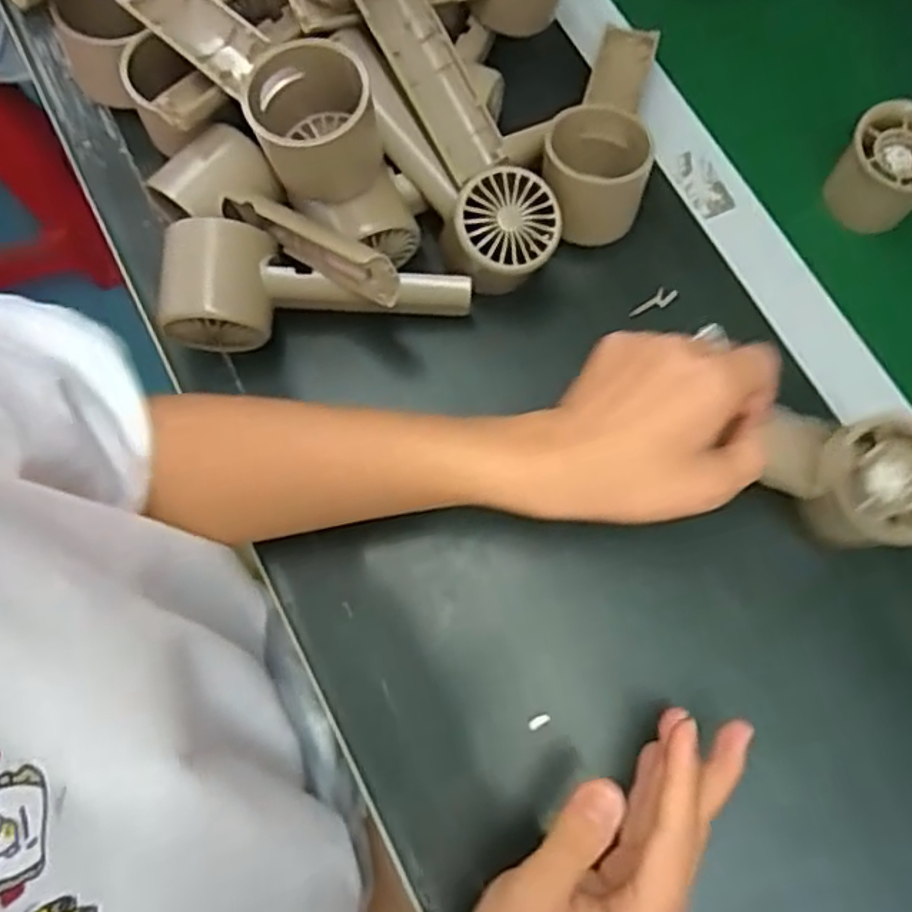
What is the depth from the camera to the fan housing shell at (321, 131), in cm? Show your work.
Edge pixels: (314, 38), (314, 202)
Physical size parallel to the image plane ~ 7.9 cm
Size in the image = 202 - 38 = 164 px
Focal length ~ 810 px
Distance from the camera = focal length * physical size / size in the image = 810 * 7.9 / 164 = 39.0 cm
